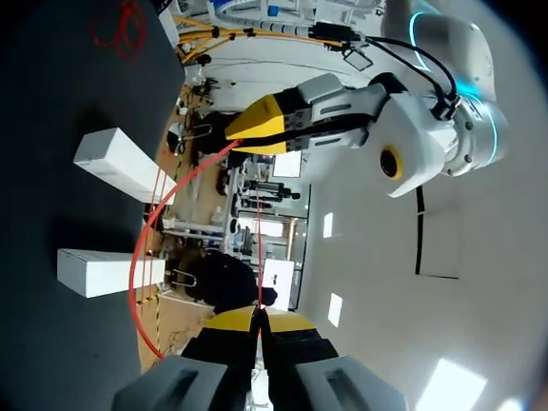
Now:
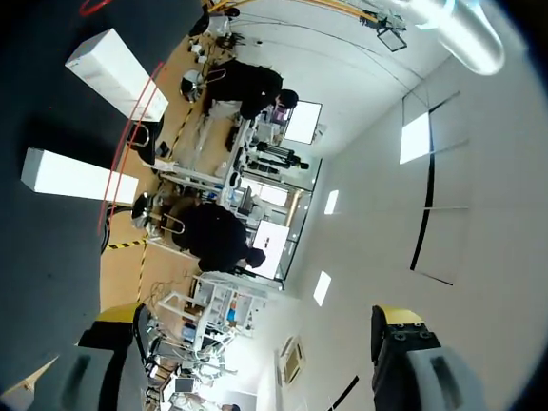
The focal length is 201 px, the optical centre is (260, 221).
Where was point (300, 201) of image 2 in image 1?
[296, 228]
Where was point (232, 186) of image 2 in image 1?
[233, 233]
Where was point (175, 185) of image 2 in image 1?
[176, 237]
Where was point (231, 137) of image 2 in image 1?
[221, 180]
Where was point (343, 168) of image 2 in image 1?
[333, 190]
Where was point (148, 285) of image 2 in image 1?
[166, 337]
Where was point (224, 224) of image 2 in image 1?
[232, 271]
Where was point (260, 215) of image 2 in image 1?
[262, 252]
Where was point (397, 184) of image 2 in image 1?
[387, 196]
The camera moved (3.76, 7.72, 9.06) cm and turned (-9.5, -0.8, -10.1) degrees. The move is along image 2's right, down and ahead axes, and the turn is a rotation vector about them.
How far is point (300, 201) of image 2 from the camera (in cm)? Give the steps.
Same point in image 1: (296, 228)
Lens distortion: small
Corrected for the turn = (296, 228) rotated by (9.5, 0.8, 10.1) degrees = (300, 201)
Disparity in x = 300 - 300 = 0 px, too small to triangulate
Estimated depth ≈ 594.0 cm
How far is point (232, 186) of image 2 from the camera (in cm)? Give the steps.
Same point in image 1: (233, 233)
Lens distortion: small
Corrected for the turn = (233, 233) rotated by (9.5, 0.8, 10.1) degrees = (237, 195)
Disparity in y = 195 - 186 = 9 px, too small to triangulate
Estimated depth ≈ 190.2 cm
